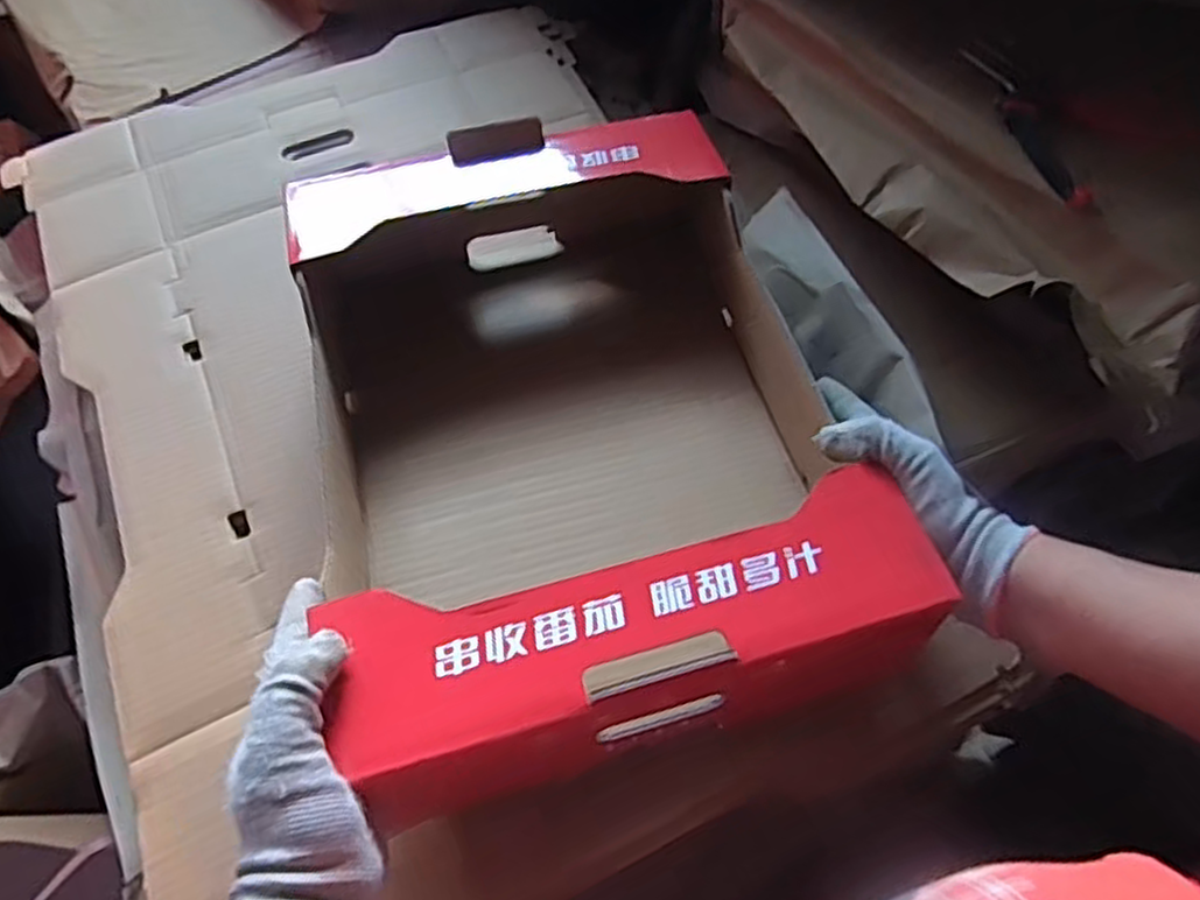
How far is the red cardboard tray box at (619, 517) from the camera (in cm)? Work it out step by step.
Opposite edges: (388, 164), (574, 776)
Actual size ≈ 40.2 cm
Apparent size = √((574 - 388)² + (776 - 164)²) = 640 px
Focal length ≈ 820 px
Distance = focal length × actual size / apparent size = 820 × 40.2 / 640 = 51.5 cm
